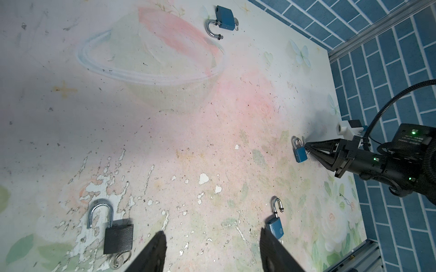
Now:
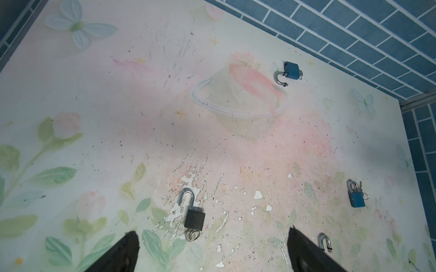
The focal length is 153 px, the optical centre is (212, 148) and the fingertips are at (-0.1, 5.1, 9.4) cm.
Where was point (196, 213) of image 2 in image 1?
[118, 230]
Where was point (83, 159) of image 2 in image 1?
out of view
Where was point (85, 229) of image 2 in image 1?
out of view
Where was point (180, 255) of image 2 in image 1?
out of view
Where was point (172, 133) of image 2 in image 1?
[53, 124]
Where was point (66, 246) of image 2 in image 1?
out of view
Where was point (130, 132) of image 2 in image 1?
out of view
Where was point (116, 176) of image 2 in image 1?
out of view
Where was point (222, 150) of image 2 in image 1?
[147, 134]
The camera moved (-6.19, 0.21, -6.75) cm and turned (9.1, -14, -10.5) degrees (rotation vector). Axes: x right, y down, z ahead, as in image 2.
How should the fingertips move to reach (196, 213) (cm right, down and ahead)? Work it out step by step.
In image 1: (118, 230)
Lens distortion: small
Corrected for the turn = (118, 230) rotated by (-9.1, 14, 10.5) degrees = (143, 236)
Parallax in x = 143 − 196 = -53 px
Pixels from centre = 143 − 212 = -69 px
Depth = (focal length × move right − pixels from centre × move ahead) / parallax = (153 × (-6.19) − (-69) × (-6.75)) / (-53) = (-947.07 − 465.75) / (-53) = -1412.82 / (-53) = 26.7 cm
Right of the camera ≈ -2.8 cm
Down from the camera ≈ 10.5 cm
Offset = (right, down, depth) − fingertips = (-2.8, 10.5, 26.7) − (-0.1, 5.1, 9.4) = (-2.7, 5.4, 17.3) cm
Between the fingers? no
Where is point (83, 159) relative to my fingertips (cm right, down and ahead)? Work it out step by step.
In image 1: out of view, so can't triangulate
Depth ≈ 25.2 cm
Right of the camera ≈ -21.1 cm
Down from the camera ≈ 1.6 cm
Offset = (right, down, depth) − fingertips = (-21.1, 1.6, 25.2) − (-0.1, 5.1, 9.4) = (-21.0, -3.5, 15.8) cm
Between the fingers? no
